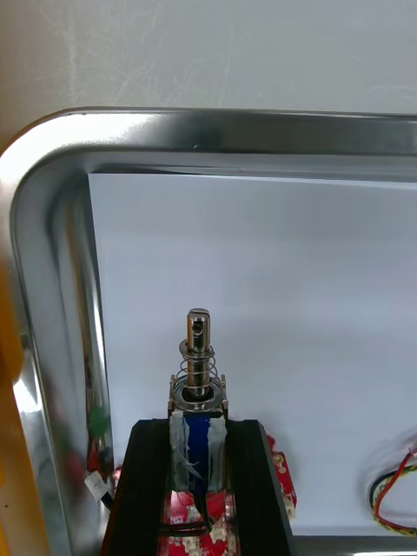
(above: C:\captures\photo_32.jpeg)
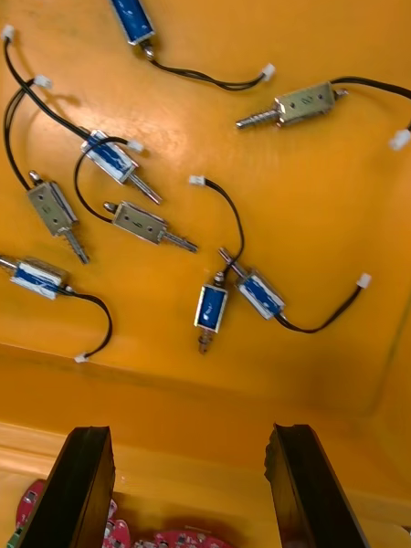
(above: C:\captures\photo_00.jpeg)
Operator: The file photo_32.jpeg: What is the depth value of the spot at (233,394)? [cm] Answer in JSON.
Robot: {"estimate_cm": 16.4}
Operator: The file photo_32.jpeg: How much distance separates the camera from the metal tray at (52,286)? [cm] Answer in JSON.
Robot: {"estimate_cm": 12.6}
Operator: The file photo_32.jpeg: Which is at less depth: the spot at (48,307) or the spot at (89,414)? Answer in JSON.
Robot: {"estimate": "spot at (48,307)"}
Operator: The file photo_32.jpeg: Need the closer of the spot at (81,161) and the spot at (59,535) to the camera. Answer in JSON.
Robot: {"estimate": "spot at (81,161)"}
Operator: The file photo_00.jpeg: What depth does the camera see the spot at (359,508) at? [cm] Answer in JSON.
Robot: {"estimate_cm": 19.1}
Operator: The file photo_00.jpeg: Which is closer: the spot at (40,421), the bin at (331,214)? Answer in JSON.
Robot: {"estimate": "spot at (40,421)"}
